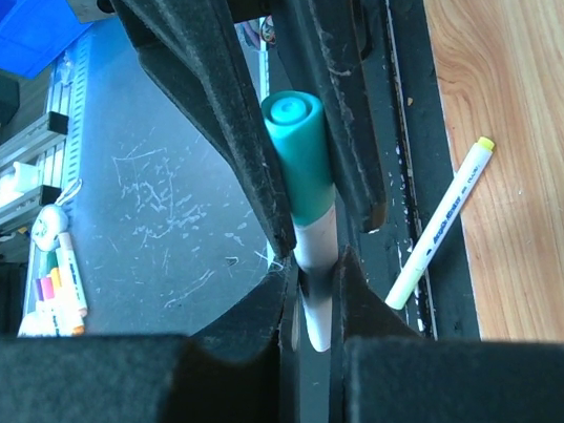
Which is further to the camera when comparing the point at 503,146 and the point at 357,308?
the point at 503,146

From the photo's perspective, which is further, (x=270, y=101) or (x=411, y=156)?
(x=411, y=156)

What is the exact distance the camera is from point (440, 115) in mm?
298

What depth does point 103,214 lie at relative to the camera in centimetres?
56.6

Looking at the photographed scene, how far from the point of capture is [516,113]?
0.852ft

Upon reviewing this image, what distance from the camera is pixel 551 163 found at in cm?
24.1

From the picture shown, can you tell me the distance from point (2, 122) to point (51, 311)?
3341 millimetres

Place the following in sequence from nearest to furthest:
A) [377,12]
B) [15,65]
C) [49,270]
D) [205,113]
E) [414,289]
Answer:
[205,113]
[414,289]
[377,12]
[49,270]
[15,65]

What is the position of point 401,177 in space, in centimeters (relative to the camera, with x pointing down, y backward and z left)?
(-2.4, -30.9, -8.4)

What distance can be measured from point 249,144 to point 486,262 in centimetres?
21.9

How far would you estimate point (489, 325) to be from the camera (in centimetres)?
25.0

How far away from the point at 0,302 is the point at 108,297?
1.749ft

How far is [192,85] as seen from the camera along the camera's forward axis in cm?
12.4

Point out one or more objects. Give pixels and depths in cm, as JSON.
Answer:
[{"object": "uncapped yellow-tipped pen", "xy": [441, 224], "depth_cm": 27.2}, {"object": "teal cap", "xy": [300, 156], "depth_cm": 8.7}, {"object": "white barrel", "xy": [314, 248], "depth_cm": 11.1}]

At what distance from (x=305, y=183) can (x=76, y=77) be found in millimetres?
705

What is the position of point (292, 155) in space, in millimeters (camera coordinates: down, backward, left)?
(-11, -87, -2)

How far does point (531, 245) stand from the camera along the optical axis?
24.2 cm

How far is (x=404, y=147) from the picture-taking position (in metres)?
0.315
